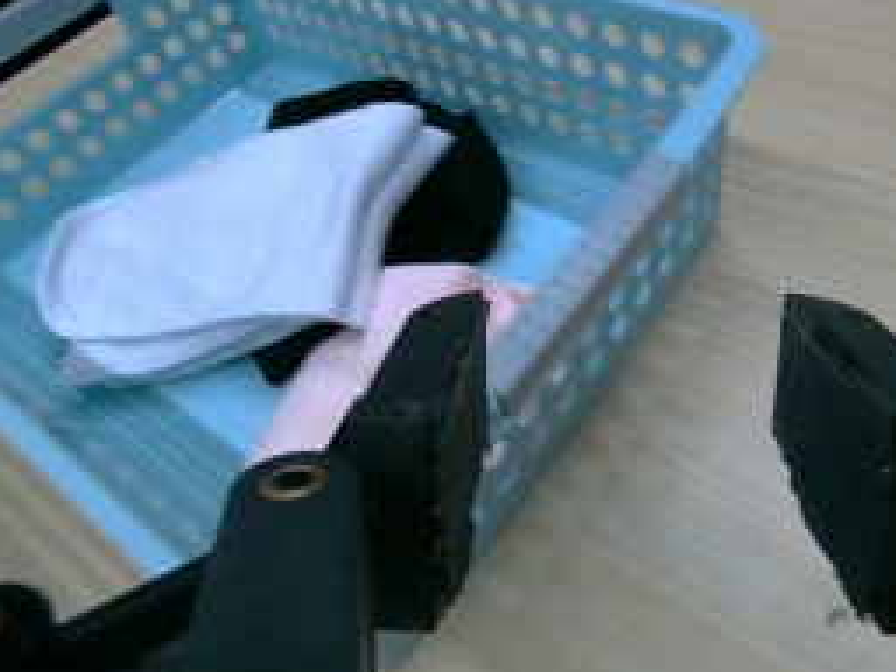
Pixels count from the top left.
If a grasp were aimed at the exact centre of this view, on which side of the gripper would the white cloth at (225, 257) be, left or right?
[1] left
[2] right
[1] left
To push the white cloth at (225, 257) off the farther of the photo's left and right edges, which side of it do I poke, right or left?
[1] right
[2] left
[2] left
